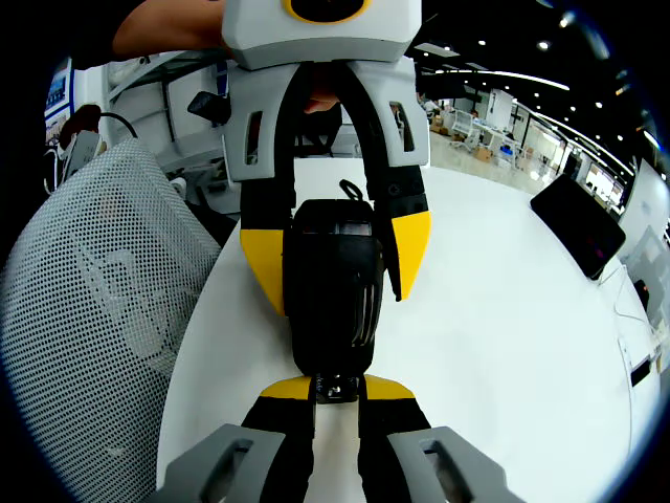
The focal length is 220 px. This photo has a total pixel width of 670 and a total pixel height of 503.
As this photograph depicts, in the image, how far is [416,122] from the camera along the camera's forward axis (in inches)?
3.28

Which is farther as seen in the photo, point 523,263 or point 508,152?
point 508,152

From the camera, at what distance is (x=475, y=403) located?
0.112 metres

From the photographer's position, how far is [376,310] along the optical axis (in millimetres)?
100

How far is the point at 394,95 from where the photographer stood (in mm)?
77

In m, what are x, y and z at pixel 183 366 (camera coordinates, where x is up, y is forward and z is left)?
(-0.077, 0.126, 0.117)

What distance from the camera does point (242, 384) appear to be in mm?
125

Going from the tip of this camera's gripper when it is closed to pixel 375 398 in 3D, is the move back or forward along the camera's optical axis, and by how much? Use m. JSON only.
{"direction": "back", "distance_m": 0.046}

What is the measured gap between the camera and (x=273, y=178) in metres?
0.093

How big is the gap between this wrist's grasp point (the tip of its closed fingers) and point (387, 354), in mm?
36

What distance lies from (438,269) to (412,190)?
12.8 cm

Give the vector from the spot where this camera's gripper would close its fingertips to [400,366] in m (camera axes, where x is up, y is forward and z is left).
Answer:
(-0.008, 0.012, -0.040)

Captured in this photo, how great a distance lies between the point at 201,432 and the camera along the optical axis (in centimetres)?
9.4

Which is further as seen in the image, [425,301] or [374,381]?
[425,301]

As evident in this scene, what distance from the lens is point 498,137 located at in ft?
8.241

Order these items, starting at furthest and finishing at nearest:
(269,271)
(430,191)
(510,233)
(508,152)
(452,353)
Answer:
(508,152), (430,191), (510,233), (452,353), (269,271)

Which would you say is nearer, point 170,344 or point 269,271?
point 269,271

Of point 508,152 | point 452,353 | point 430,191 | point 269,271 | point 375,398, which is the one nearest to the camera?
point 375,398

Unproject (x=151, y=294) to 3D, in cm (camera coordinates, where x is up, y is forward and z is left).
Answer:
(-2.5, 13.8, 15.8)

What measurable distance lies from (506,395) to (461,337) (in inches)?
2.60

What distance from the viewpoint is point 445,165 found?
7.485 ft

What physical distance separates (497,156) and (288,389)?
14.084 feet

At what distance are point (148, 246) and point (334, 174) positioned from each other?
31.4cm

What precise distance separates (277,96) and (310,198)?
0.227 m

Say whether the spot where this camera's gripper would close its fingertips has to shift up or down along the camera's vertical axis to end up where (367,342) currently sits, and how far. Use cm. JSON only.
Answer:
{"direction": "up", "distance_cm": 2.3}

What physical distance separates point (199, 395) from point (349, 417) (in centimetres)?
10.4

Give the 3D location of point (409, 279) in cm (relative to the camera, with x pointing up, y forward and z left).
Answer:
(-0.8, 11.5, -3.9)
